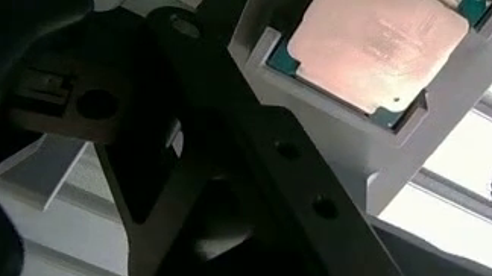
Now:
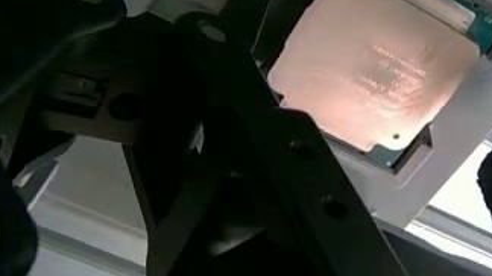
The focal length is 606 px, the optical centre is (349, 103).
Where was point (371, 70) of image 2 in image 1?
[376, 40]
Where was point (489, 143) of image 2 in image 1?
[478, 112]
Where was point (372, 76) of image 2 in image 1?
[377, 46]
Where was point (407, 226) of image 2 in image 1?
[405, 186]
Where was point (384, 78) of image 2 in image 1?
[387, 47]
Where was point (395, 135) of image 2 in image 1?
[396, 98]
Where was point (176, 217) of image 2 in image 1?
on the gripper
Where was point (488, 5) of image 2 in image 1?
out of view
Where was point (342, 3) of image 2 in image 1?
out of view
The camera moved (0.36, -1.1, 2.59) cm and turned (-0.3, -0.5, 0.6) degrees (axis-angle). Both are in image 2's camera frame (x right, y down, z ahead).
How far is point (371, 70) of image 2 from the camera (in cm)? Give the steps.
Match in image 1: (376, 40)
Lens distortion: small
Corrected for the turn = (376, 40) rotated by (0.3, 0.5, -0.6) degrees = (381, 36)
Parallax in y = 36 - 70 = -34 px
Pixels from centre = 36 - 103 = -67 px
Depth = (focal length · move down - pixels from centre · move ahead) / parallax = (606 · (-1.1) - (-67) · 2.59) / (-34) = (-666.6 - (-173.53)) / (-34) = -493.07 / (-34) = 14.5 cm
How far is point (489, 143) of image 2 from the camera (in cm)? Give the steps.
Match in image 1: (478, 112)
Lens distortion: small
Corrected for the turn = (478, 112) rotated by (0.3, 0.5, -0.6) degrees = (484, 107)
Parallax in y = 107 - 143 = -36 px
Pixels from centre = 107 - 103 = 4 px
Depth = (focal length · move down - pixels from centre · move ahead) / parallax = (606 · (-1.1) - 4 · 2.59) / (-36) = (-666.6 - 10.36) / (-36) = -676.96 / (-36) = 18.8 cm
